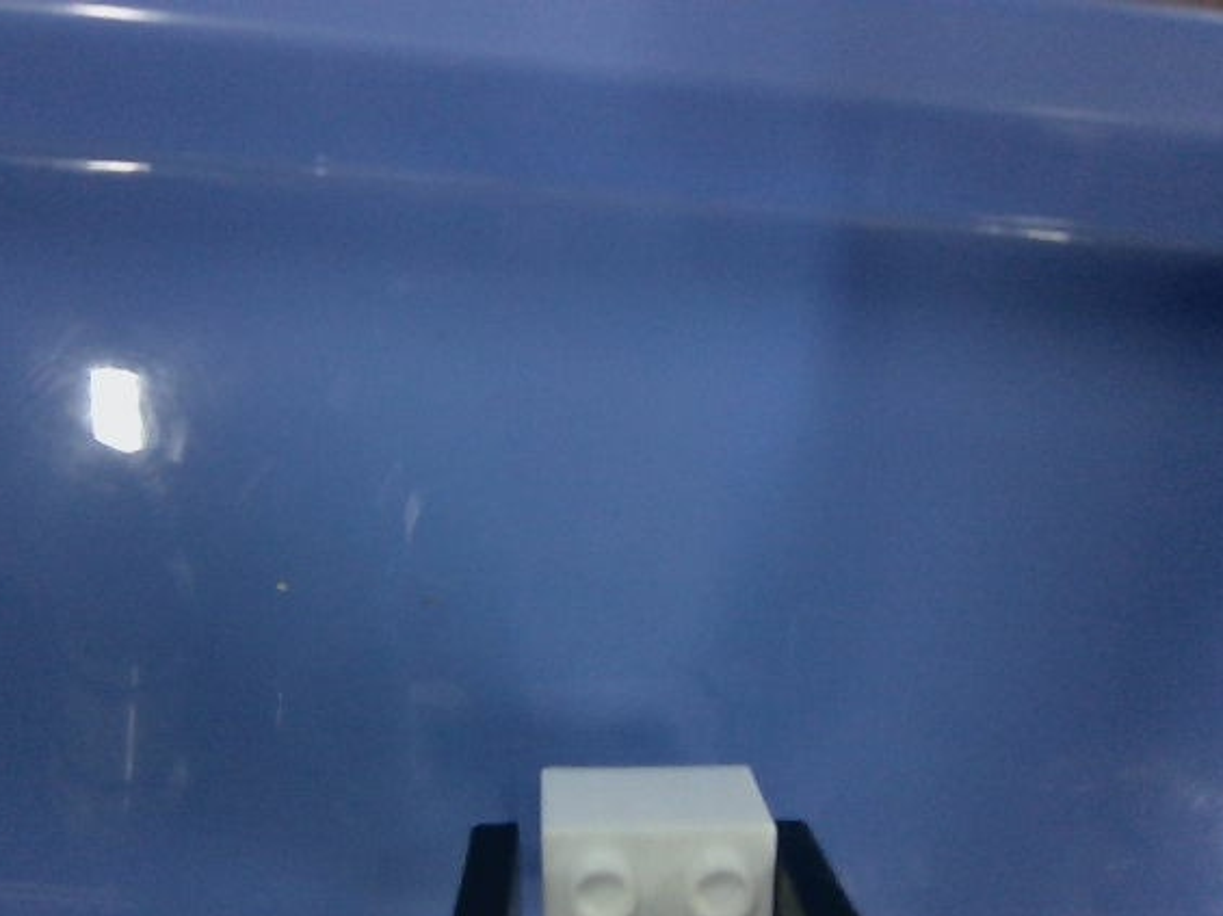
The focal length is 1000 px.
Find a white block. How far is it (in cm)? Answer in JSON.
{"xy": [656, 854], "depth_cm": 14.0}
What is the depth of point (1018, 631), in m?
0.165
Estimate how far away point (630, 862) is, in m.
0.140
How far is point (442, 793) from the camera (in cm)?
16.4
